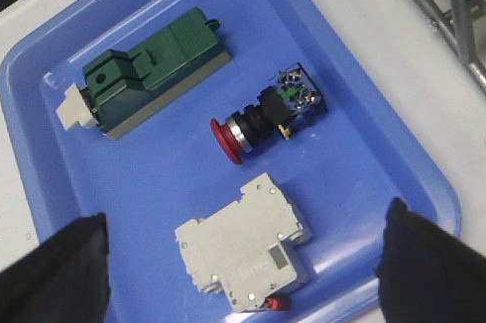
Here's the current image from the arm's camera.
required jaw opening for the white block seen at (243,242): 77 millimeters.
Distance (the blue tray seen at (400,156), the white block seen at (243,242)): 108 millimeters.
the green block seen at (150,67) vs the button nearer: The button.
